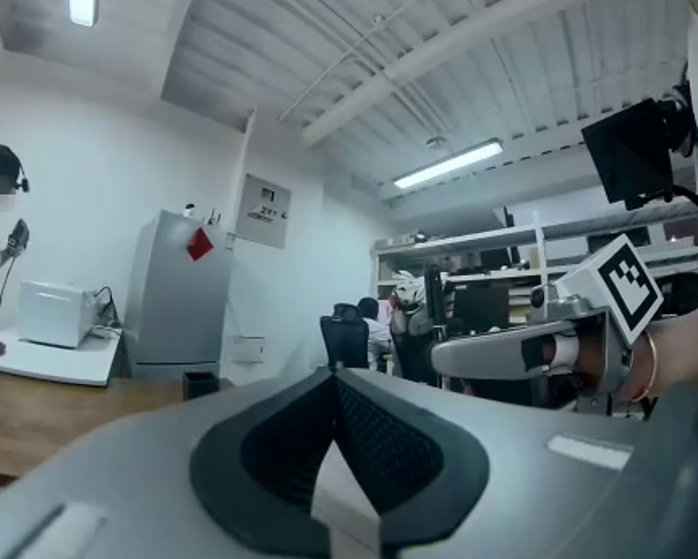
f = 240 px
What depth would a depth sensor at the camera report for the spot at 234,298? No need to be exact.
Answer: ~1.8 meters.
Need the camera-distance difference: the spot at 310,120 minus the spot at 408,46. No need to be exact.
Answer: ~0.9 meters.
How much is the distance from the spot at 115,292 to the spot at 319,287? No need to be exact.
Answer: ~1.9 meters.
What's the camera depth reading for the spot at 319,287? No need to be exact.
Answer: ~2.7 meters.
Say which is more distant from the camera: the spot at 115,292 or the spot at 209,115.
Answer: The spot at 209,115.
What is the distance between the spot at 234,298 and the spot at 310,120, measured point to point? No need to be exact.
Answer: ~1.9 meters.
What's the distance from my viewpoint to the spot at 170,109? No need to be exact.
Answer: ~1.6 meters.
